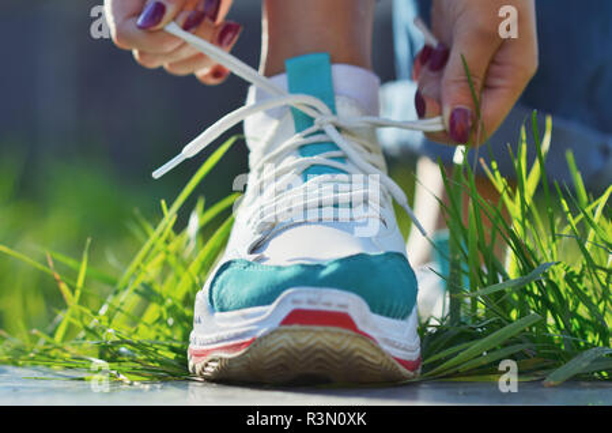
Q1. Which is the more faraway one, the shoe tongue or the sneaker seen at [309, 240]?
A1. the shoe tongue

Q2. Which is the more faraway one, the red stripe on sole seen at [337, 323] or pixel [352, 116]?
A2. pixel [352, 116]

Q3. Which is the more faraway one, pixel [597, 41] or the treaded outsole?
A3. pixel [597, 41]

Q4. Which is the more faraway one, the blue fabric seen at [332, 274] or pixel [589, 161]?
A4. pixel [589, 161]

Q5. If I'm looking through this camera, how far away is pixel [388, 371], in inches? Round it.
A5. 22 inches

